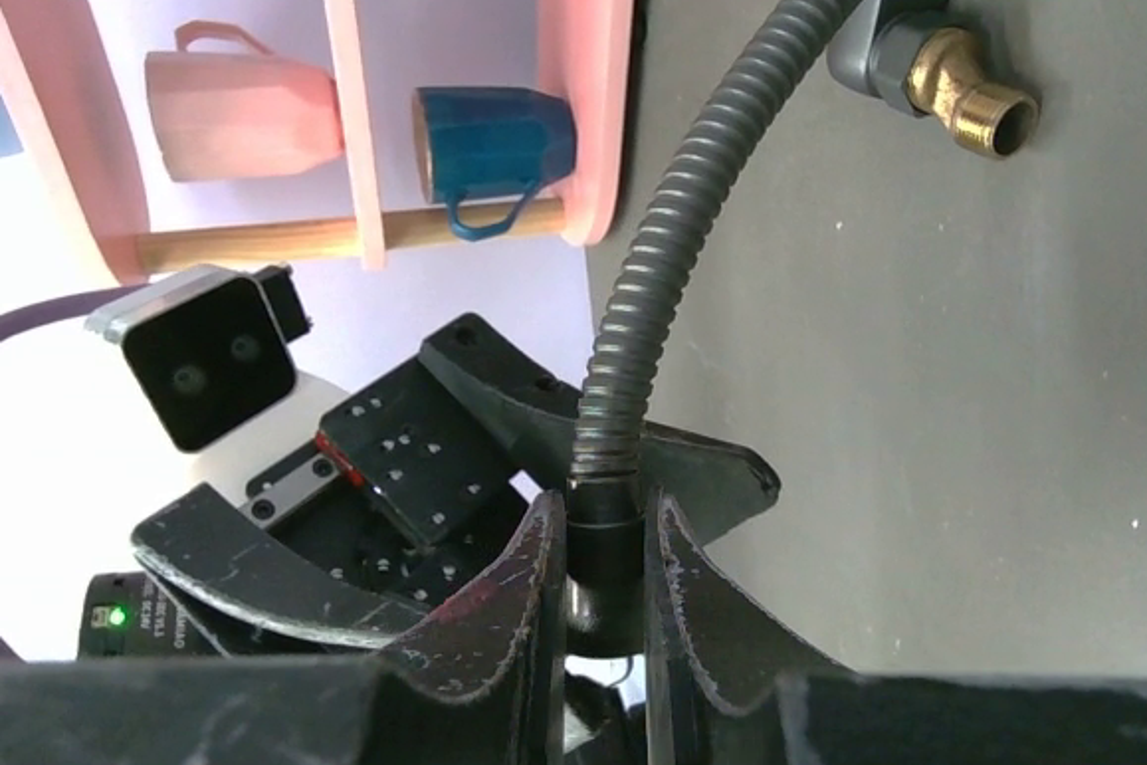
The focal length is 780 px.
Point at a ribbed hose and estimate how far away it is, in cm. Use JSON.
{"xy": [710, 159], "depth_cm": 13.7}
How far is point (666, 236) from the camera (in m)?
0.14
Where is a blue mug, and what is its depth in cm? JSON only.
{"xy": [490, 141], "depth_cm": 55.2}
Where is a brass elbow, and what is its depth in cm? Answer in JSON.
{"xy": [987, 115], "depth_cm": 22.7}
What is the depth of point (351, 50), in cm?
44.7
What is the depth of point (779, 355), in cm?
40.3
